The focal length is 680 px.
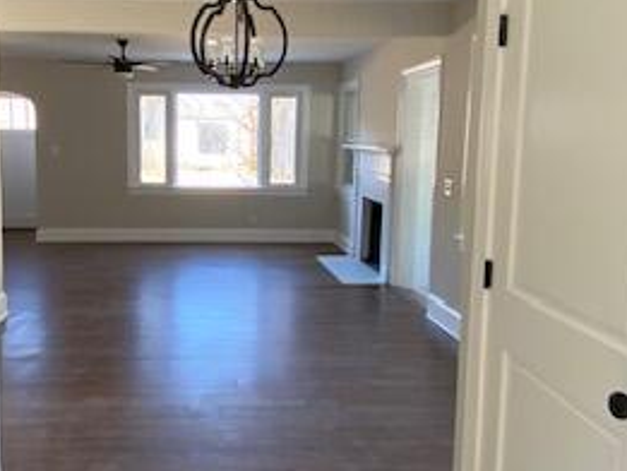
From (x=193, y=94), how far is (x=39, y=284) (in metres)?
3.68

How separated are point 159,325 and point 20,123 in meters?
5.75

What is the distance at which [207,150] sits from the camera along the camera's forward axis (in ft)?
29.9

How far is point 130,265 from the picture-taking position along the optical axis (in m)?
7.31

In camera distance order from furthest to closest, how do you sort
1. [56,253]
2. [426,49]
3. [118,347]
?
[56,253] → [426,49] → [118,347]

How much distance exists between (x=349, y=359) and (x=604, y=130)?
10.4ft

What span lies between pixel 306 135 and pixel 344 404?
5851 millimetres

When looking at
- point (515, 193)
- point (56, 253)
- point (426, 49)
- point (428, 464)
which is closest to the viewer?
point (515, 193)

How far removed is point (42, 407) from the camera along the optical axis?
3475 mm

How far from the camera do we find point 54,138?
859 centimetres

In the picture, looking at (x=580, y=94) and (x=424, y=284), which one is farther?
(x=424, y=284)

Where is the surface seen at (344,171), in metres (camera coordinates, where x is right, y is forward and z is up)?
(0.34, 9.05, 0.86)

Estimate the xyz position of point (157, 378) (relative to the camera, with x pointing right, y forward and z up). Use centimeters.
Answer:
(-95, 398, -84)

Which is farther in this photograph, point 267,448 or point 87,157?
point 87,157

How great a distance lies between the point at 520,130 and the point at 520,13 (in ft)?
1.07

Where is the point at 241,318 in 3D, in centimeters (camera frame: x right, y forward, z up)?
(-61, 542, -65)

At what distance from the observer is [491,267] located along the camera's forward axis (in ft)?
7.08

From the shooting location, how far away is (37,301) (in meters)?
5.62

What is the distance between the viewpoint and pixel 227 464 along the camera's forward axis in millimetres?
3013

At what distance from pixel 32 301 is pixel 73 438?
282 cm

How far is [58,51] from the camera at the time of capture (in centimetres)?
768

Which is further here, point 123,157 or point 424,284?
point 123,157

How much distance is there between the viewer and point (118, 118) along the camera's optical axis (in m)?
8.75
